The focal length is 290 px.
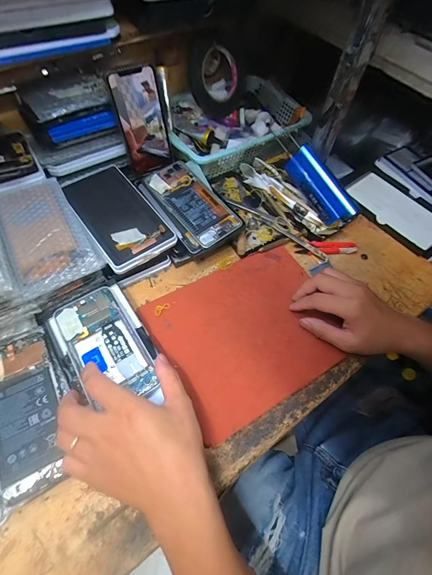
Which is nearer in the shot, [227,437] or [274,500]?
[227,437]

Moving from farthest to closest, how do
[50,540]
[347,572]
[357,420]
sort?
[357,420], [347,572], [50,540]

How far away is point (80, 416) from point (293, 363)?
0.250 meters

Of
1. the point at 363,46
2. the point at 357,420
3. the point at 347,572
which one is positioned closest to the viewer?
the point at 347,572

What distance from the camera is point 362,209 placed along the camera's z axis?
1.588 ft

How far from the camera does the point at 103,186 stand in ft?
1.430

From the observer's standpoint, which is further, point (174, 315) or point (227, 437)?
point (174, 315)

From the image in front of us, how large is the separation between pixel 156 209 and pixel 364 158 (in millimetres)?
585

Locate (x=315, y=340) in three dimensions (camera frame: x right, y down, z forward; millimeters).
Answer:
(134, 71, 388)

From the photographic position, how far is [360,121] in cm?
80.7

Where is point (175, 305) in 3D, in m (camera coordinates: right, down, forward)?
(-0.056, 0.025, 0.407)

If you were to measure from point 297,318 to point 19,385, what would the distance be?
0.345 metres

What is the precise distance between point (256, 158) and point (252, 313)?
0.303 meters

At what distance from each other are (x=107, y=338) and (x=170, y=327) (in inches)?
3.24

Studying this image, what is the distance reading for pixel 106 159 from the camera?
0.463m

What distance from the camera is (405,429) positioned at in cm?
46.0

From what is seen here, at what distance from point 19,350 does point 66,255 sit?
0.122 meters

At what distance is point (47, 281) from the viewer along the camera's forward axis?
32.6 cm

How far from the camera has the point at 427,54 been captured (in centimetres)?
32.5

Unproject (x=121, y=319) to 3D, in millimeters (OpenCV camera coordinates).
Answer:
(-118, 40, 362)

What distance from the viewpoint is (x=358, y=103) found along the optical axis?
0.736 metres

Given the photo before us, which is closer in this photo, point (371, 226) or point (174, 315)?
point (174, 315)

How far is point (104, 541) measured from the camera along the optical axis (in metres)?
0.281
